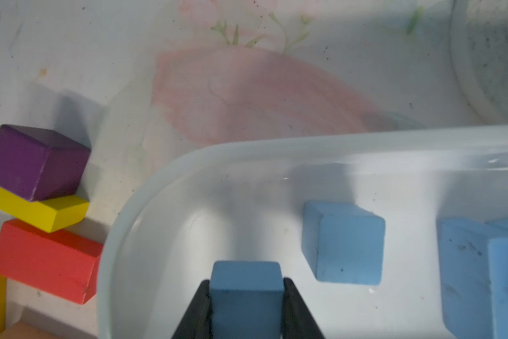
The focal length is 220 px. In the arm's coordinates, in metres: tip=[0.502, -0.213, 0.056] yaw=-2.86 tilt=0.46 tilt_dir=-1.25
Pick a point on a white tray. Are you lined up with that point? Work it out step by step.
White tray: pixel (219, 206)
Going straight down, the gripper lands at: (246, 281)
Error right in the picture ≈ -0.017 m
Error up in the picture ≈ 0.024 m
Picture right, in the arm's axes = (cos(yaw), sin(yaw)) = (cos(-2.86), sin(-2.86)) = (-0.961, -0.278)
Picture up, in the arm's axes = (-sin(yaw), cos(yaw)) = (0.278, -0.961)
Move = error right × picture right + error up × picture up = -0.017 × (-0.961, -0.278) + 0.024 × (0.278, -0.961) = (0.023, -0.018) m
Target = tip + move = (0.502, -0.213) + (0.023, -0.018) = (0.525, -0.231) m
Length of the move = √(0.023² + (-0.018)²) = 0.029 m
Lined up (within 0.02 m)? 0.029 ≥ 0.02, so no
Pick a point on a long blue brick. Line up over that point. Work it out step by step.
Long blue brick: pixel (479, 313)
Going straight down, the gripper lands at: (246, 281)
Error right in the picture ≈ 0.109 m
Error up in the picture ≈ -0.018 m
Picture right, in the arm's axes = (cos(yaw), sin(yaw)) = (cos(-2.86), sin(-2.86)) = (-0.961, -0.278)
Picture up, in the arm's axes = (-sin(yaw), cos(yaw)) = (0.278, -0.961)
Move = error right × picture right + error up × picture up = 0.109 × (-0.961, -0.278) + (-0.018) × (0.278, -0.961) = (-0.110, -0.013) m
Target = tip + move = (0.502, -0.213) + (-0.110, -0.013) = (0.392, -0.226) m
Length of the move = √((-0.110)² + (-0.013)²) = 0.111 m
Lined up already (within 0.02 m)? 0.111 ≥ 0.02, so no
